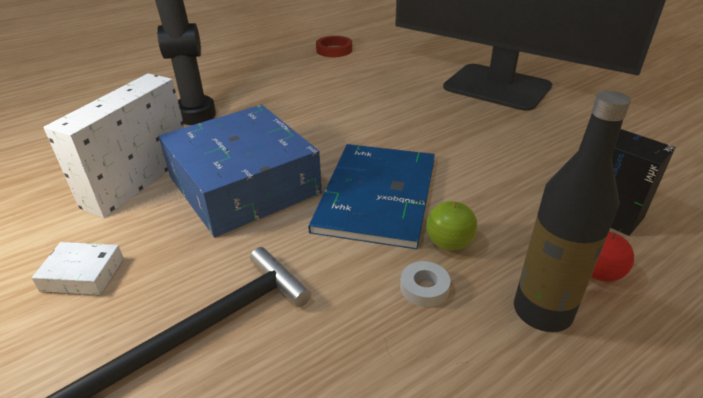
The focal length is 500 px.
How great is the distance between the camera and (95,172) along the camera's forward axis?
77.8 centimetres

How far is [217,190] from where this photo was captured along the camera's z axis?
0.734m

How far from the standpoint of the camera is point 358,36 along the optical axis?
1.479 m

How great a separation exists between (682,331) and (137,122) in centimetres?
84.5

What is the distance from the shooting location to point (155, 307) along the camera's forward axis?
26.25 inches

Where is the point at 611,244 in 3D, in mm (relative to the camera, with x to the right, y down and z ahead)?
(342, 60, 660)

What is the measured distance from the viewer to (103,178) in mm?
794

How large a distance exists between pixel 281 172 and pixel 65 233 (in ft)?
1.160

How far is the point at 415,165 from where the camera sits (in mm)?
900

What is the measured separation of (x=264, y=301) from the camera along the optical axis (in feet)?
2.205

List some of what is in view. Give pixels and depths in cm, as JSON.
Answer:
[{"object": "bottle", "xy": [573, 223], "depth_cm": 52.4}, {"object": "book", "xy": [375, 196], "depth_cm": 82.7}, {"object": "box", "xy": [116, 143], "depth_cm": 80.0}, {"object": "hammer", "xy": [191, 326], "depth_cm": 61.3}]

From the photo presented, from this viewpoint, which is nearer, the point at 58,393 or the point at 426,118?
the point at 58,393

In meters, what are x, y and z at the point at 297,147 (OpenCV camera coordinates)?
(-0.089, -0.085, 0.819)

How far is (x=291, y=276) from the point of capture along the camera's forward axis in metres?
0.673

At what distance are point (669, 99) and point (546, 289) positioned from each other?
800mm

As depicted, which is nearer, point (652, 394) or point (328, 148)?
point (652, 394)

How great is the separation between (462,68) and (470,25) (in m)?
0.132

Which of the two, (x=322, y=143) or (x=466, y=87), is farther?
(x=466, y=87)
